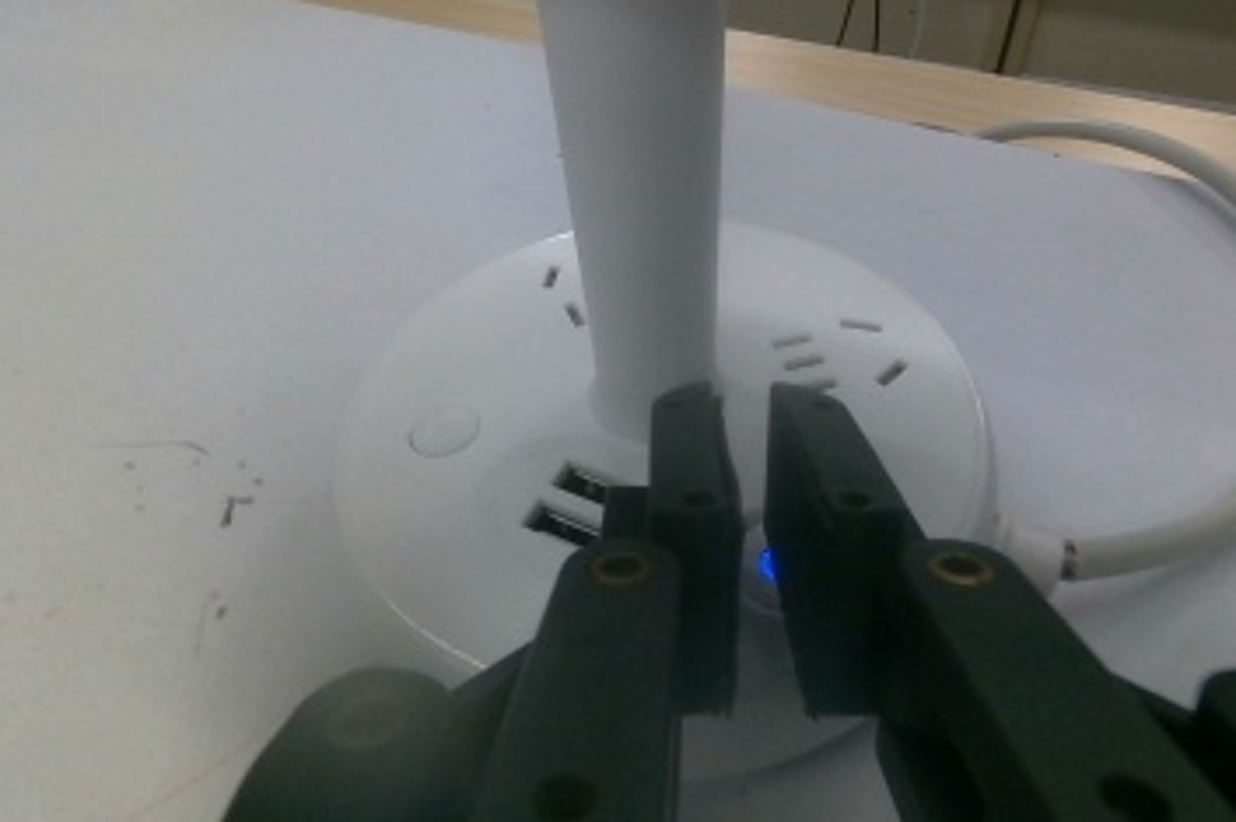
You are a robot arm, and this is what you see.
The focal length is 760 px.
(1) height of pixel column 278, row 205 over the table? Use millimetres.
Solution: around 0 mm
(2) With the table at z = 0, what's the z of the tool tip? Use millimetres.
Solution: around 41 mm
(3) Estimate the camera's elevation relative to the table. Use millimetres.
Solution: around 126 mm
